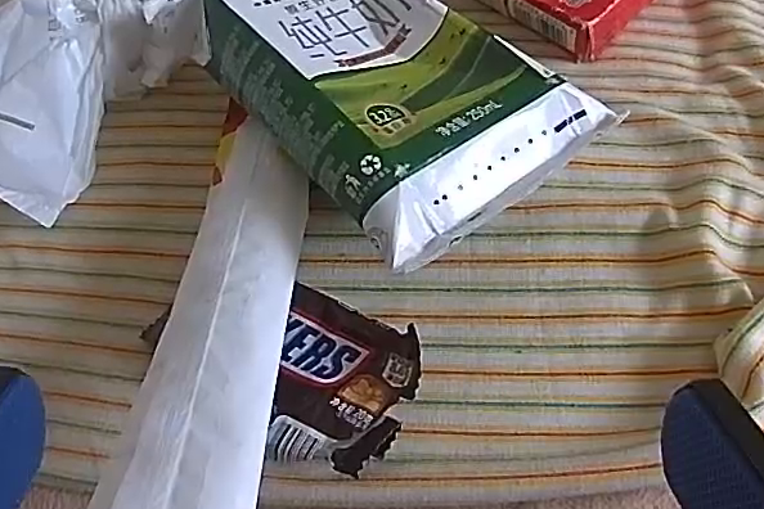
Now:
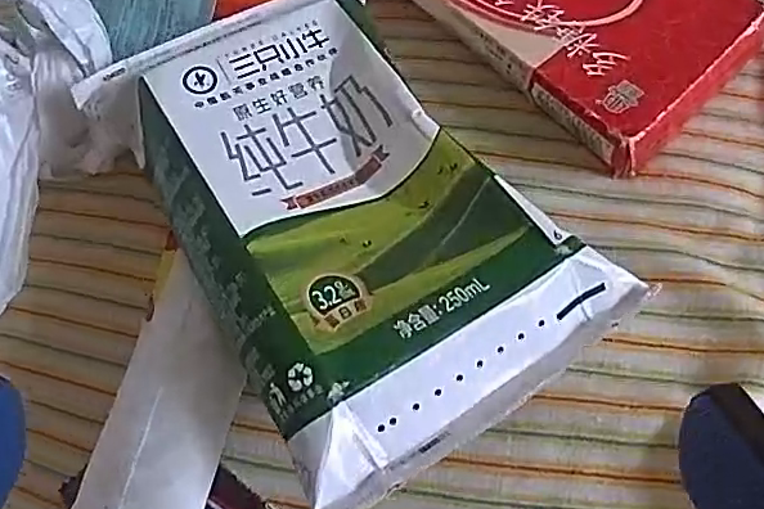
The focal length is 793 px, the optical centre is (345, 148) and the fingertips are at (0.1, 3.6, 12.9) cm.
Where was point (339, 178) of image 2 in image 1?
[373, 50]
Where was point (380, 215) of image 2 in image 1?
[409, 70]
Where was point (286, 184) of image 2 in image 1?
[334, 52]
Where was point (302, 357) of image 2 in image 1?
[370, 151]
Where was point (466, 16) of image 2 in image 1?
out of view
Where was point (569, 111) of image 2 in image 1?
[538, 10]
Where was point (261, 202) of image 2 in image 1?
[318, 61]
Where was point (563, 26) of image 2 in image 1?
out of view
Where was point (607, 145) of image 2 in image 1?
[571, 32]
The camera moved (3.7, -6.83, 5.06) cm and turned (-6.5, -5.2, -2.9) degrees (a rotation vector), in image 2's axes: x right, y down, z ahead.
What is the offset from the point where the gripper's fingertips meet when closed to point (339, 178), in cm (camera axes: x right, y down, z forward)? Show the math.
In image 1: (373, 50)
Lens distortion: small
With the camera's turn undone = (373, 50) rotated by (6.5, 5.2, 2.9) degrees = (454, -41)
Shift in y = -41 - 178 = -219 px
Pixels from centre = -41 - 148 = -189 px
Depth = (focal length × move down - pixels from centre × move ahead) / shift = (793 × (-6.83) - (-189) × 5.06) / (-219) = (-5416.19 - (-956.34)) / (-219) = -4459.85 / (-219) = 20.4 cm
Right of the camera = (x - centre x) × depth / focal length = (339 - 345) × 20.4 / 793 = -0.2 cm
Down from the camera = (y - centre y) × depth / focal length = (178 - 148) × 20.4 / 793 = 0.8 cm
From the fingertips = (right, down, depth) - fingertips = (-0.2, 0.8, 20.4) - (0.1, 3.6, 12.9) = (-0.3, -2.8, 7.5) cm
Is that point where the fingertips would close? no
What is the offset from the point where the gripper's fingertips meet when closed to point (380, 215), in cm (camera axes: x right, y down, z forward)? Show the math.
In image 1: (409, 70)
Lens distortion: small
With the camera's turn undone = (409, 70) rotated by (6.5, 5.2, 2.9) degrees = (490, -18)
Shift in y = -18 - 215 = -233 px
Pixels from centre = -18 - 148 = -166 px
Depth = (focal length × move down - pixels from centre × move ahead) / shift = (793 × (-6.83) - (-166) × 5.06) / (-233) = (-5416.19 - (-839.96)) / (-233) = -4576.23 / (-233) = 19.6 cm
Right of the camera = (x - centre x) × depth / focal length = (380 - 345) × 19.6 / 793 = 0.9 cm
Down from the camera = (y - centre y) × depth / focal length = (215 - 148) × 19.6 / 793 = 1.7 cm
From the fingertips = (right, down, depth) - fingertips = (0.9, 1.7, 19.6) - (0.1, 3.6, 12.9) = (0.8, -1.9, 6.7) cm
Is that point where the fingertips would close? no
